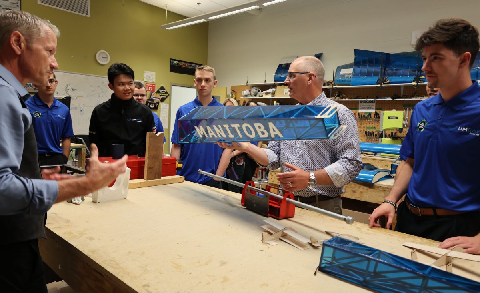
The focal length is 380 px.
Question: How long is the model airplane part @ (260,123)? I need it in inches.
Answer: 27.8 in

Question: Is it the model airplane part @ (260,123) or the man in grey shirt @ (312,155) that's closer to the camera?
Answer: the model airplane part

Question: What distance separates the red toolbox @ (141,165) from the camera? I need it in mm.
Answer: 2451 mm

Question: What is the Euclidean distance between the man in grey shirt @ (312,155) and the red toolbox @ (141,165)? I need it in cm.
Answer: 109.1 cm

